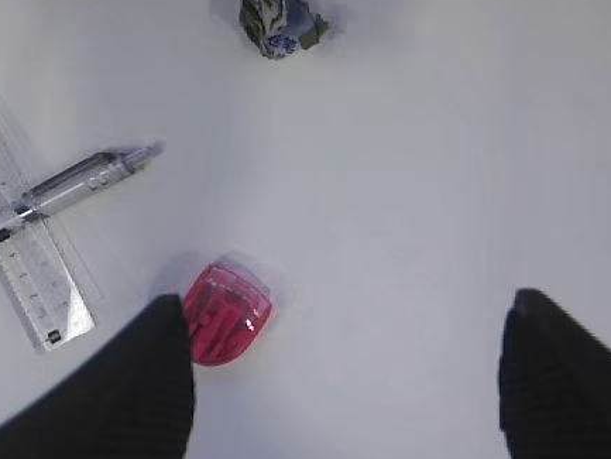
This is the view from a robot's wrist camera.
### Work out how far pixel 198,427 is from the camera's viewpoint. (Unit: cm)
approximately 34.2cm

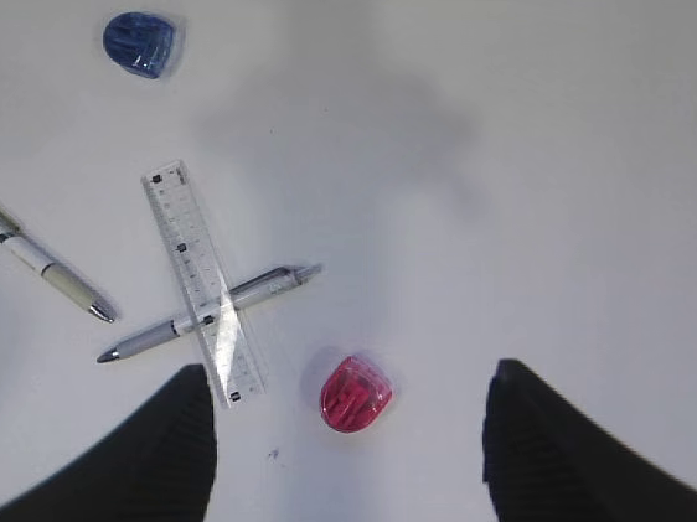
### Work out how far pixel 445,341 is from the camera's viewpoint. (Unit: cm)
approximately 37.5cm

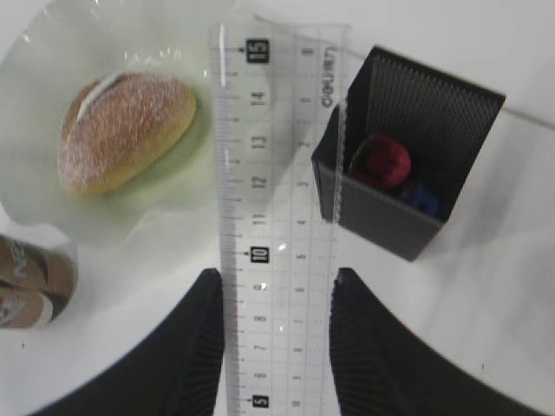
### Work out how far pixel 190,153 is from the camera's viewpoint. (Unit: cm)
approximately 34.6cm

